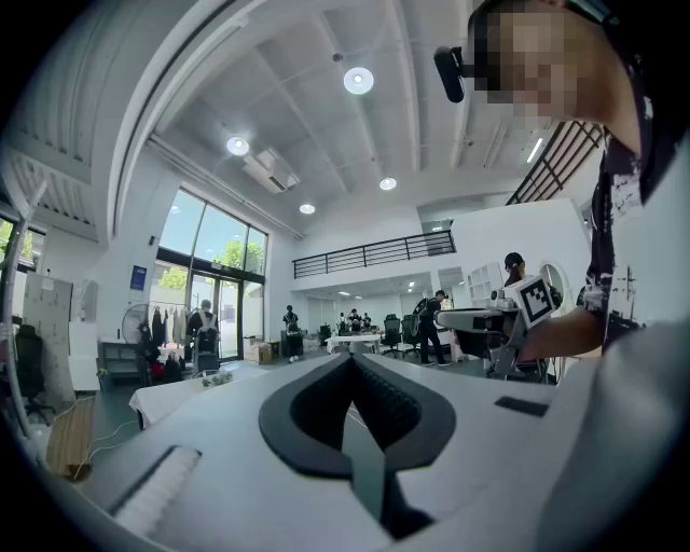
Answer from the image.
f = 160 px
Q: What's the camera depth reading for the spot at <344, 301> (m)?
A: ~7.10 m
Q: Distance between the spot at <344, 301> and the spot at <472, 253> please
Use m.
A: ~5.15 m
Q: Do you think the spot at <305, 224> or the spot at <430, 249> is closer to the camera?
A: The spot at <430, 249>
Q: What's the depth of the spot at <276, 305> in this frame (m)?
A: ~5.50 m
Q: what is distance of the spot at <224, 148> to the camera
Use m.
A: ~3.04 m
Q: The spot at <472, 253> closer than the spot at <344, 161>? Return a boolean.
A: True
